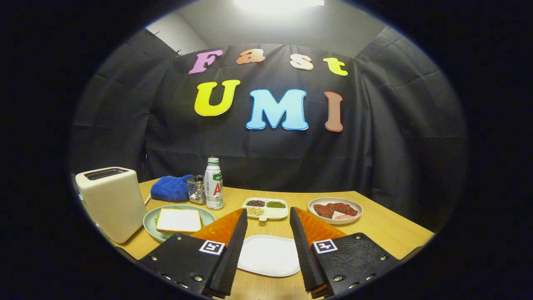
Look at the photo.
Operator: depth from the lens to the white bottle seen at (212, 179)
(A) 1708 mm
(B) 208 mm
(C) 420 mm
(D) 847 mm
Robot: (C)
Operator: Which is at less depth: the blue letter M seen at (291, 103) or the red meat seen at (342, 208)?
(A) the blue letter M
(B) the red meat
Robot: (B)
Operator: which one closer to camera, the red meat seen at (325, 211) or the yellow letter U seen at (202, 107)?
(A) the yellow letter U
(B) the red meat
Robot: (B)
